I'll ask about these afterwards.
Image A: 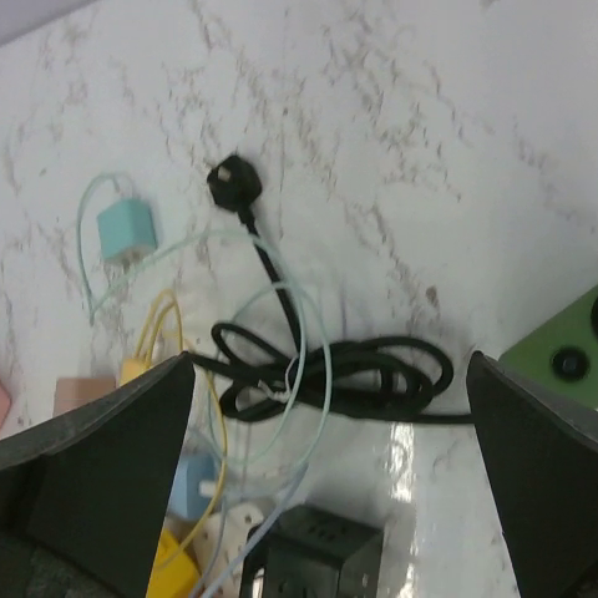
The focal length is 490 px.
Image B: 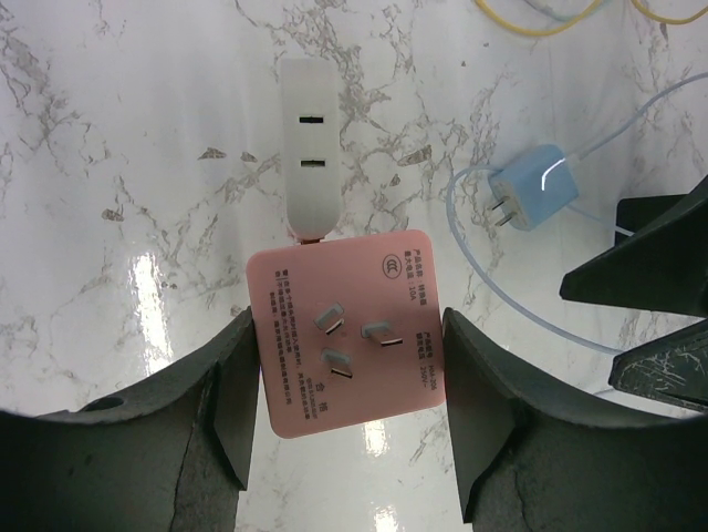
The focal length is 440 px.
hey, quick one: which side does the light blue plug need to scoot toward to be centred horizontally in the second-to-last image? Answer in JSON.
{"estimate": "right"}
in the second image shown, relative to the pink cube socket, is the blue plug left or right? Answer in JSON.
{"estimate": "right"}
